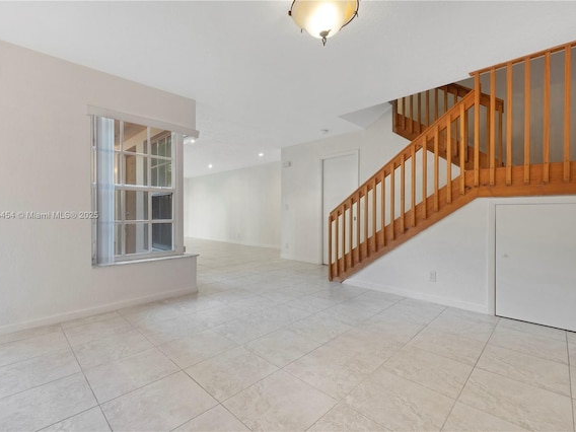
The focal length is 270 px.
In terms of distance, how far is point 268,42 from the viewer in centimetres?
242

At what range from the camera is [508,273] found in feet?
9.53

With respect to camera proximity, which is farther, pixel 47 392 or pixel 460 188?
pixel 460 188

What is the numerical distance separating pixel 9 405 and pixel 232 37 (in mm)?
3006

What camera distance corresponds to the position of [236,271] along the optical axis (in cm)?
523

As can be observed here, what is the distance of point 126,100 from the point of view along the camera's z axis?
3.16m

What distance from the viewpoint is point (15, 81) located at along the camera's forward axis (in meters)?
2.56

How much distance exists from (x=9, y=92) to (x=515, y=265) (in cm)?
528

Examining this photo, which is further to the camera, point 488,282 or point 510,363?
point 488,282

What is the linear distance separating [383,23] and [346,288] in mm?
3238

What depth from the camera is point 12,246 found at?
2.55 m

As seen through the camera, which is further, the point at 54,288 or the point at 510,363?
the point at 54,288

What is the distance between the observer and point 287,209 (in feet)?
21.7

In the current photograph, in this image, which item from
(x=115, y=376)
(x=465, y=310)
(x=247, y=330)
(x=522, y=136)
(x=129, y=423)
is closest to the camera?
(x=129, y=423)

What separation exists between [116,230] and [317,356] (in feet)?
8.67

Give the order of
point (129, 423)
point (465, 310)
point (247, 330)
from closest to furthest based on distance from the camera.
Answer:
point (129, 423) < point (247, 330) < point (465, 310)

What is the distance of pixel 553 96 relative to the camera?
3.72 meters

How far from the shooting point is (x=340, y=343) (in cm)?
237

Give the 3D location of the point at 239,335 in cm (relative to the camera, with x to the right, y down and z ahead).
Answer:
(-45, 111, 253)

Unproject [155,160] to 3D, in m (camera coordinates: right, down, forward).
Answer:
(-1.71, -0.72, 3.54)

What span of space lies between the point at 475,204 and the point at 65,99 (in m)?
4.59

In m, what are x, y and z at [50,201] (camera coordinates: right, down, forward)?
(-2.36, -0.15, 2.74)

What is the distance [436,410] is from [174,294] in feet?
10.3
